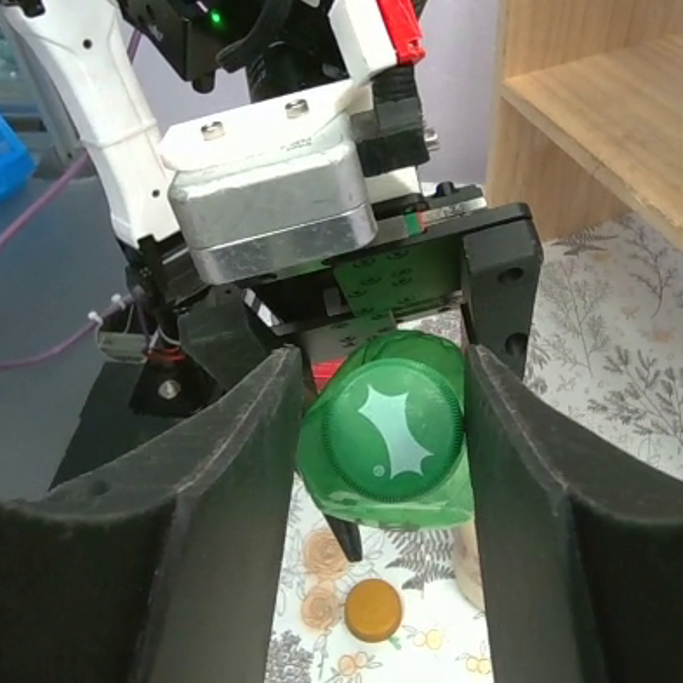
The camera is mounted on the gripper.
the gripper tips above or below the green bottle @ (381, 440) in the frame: above
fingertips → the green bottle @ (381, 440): 0.8 inches
